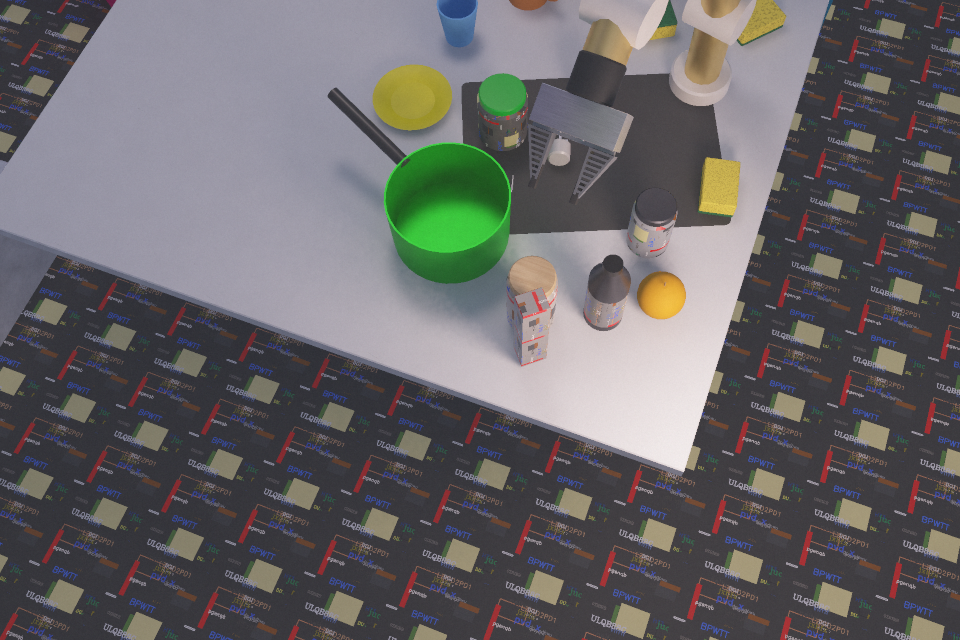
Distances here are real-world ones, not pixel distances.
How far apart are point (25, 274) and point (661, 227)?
160.3 cm

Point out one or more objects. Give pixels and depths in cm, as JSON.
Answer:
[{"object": "charger", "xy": [560, 152], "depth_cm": 165.7}]

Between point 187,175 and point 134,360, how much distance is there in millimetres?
782

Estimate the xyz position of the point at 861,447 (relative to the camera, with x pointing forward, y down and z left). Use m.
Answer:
(2.202, 0.285, -0.852)

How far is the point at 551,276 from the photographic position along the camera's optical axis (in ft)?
4.77

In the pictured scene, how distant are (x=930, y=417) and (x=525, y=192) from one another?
1174mm

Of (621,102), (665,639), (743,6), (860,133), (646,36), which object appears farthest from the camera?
(860,133)

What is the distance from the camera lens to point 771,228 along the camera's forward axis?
2.43 metres

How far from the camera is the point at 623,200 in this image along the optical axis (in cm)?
166.4

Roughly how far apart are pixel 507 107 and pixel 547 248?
0.24 m

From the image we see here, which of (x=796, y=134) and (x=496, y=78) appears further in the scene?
(x=796, y=134)

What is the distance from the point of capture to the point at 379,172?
5.579 feet

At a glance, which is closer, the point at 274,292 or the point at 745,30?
the point at 274,292

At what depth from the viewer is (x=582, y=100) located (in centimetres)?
129.9

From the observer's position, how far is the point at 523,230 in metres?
1.65

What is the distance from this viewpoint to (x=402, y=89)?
5.791 feet

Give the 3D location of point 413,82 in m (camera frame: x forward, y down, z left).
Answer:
(1.771, -0.427, 0.119)

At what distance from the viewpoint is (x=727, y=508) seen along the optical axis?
7.072 feet
